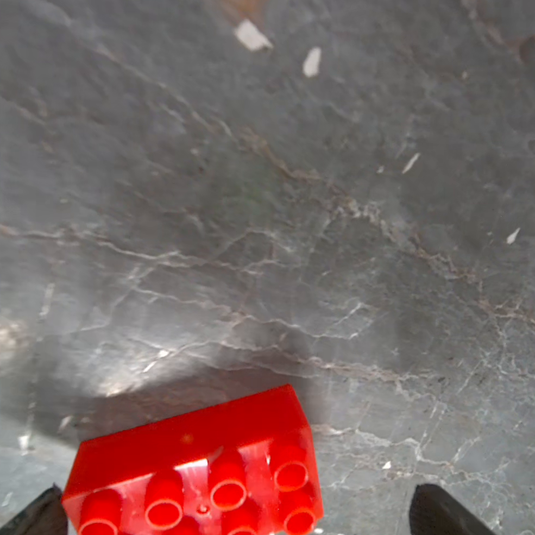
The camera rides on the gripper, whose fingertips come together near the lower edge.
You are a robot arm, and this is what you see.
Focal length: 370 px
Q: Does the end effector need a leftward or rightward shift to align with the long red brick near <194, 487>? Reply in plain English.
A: For the long red brick near <194, 487>, it's left.
